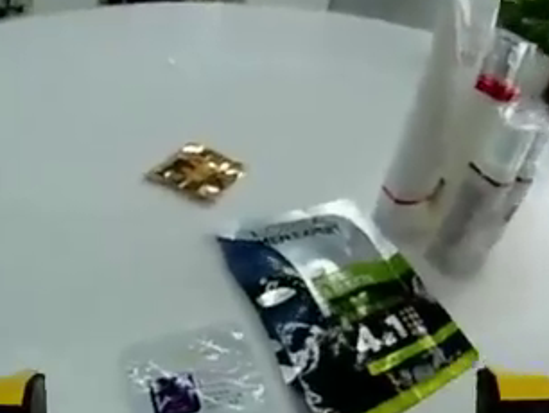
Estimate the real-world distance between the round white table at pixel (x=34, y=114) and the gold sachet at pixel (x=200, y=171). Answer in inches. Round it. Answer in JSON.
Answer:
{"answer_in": 9}
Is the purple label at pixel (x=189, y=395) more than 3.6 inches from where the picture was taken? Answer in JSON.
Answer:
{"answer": true}
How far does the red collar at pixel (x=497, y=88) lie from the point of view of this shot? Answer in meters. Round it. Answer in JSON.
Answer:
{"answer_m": 0.22}
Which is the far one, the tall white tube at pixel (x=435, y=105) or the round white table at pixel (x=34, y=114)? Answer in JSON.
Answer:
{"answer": "round white table"}
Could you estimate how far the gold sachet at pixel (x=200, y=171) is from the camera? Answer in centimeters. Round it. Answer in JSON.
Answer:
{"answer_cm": 30}
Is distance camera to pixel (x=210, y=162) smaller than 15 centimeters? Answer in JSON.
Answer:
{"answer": false}
